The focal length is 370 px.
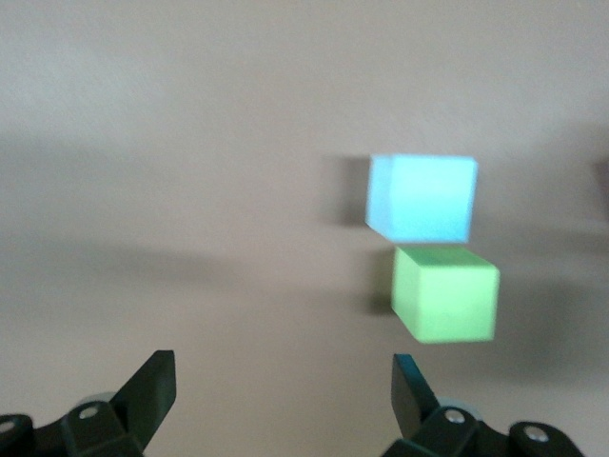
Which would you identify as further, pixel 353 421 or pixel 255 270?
pixel 353 421

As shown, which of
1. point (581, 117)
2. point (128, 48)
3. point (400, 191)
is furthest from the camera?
point (581, 117)

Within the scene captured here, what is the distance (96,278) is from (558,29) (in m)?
0.433

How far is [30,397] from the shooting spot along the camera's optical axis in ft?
1.041

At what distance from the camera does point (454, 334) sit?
28.1 cm

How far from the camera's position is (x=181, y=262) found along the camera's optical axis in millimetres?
308

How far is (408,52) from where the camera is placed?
0.293m

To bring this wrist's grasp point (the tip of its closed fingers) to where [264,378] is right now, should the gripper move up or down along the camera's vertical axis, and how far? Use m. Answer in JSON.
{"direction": "down", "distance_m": 0.071}

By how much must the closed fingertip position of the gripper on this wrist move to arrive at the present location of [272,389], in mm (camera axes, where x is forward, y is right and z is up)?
(175, -22, -83)

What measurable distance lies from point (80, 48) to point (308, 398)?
345mm

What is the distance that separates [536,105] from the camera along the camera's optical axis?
0.312m

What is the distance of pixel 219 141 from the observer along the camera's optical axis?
0.959 ft

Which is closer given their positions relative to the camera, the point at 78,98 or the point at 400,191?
the point at 400,191

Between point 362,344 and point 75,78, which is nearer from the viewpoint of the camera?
point 75,78

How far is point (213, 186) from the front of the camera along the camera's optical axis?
11.75 inches

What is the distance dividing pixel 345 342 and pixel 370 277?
0.213ft

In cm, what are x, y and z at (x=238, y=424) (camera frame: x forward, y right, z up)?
(34.3, -6.5, -17.9)

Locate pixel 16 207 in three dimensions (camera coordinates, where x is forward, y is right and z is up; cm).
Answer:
(28.6, -22.8, 2.0)

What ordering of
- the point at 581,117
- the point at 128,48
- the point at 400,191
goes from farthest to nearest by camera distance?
the point at 581,117, the point at 128,48, the point at 400,191

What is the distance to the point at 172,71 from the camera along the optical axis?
27.9cm

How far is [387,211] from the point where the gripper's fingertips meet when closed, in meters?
0.142

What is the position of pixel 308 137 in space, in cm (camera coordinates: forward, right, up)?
(29.9, 0.1, 7.7)

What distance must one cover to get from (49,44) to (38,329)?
22.6 centimetres

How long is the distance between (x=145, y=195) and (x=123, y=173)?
0.023 m

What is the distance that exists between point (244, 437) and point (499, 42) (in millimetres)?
413

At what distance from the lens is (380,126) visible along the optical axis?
0.303 m

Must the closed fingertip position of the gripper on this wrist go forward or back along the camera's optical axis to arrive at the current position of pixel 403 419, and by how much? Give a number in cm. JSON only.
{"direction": "back", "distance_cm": 3.2}
